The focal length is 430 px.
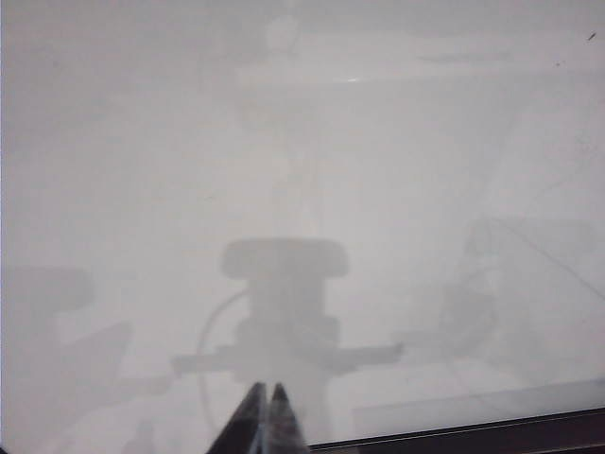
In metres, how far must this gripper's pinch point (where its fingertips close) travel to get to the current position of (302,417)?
0.334

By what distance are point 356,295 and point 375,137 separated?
145mm

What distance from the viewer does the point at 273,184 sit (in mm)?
389

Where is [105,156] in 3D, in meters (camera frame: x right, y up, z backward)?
(-0.184, 0.064, -0.388)

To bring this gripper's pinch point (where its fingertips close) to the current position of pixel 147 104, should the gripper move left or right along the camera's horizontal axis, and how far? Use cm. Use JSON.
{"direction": "left", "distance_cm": 13.7}

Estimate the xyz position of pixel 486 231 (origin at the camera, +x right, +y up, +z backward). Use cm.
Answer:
(16.1, -0.3, -39.4)

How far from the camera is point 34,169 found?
389mm

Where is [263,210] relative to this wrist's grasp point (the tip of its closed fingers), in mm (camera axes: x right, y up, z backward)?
(-34, 54, -295)

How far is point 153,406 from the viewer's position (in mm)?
399

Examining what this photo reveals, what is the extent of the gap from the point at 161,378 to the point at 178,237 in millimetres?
131

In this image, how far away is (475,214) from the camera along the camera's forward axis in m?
0.393

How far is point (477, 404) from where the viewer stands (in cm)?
40.3

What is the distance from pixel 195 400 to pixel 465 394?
25.1cm

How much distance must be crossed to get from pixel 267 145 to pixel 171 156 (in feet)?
0.287

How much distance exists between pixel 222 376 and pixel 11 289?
20.7 centimetres

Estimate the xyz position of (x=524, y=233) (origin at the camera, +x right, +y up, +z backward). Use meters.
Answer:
(0.196, -0.005, -0.395)

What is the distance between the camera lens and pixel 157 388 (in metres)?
0.398

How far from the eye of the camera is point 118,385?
0.397m

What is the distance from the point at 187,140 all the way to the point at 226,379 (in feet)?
0.728

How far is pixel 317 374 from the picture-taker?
0.397m

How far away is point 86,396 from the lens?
1.305ft

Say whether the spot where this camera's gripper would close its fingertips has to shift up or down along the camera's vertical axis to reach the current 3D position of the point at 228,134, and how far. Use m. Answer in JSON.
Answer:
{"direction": "up", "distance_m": 0.122}
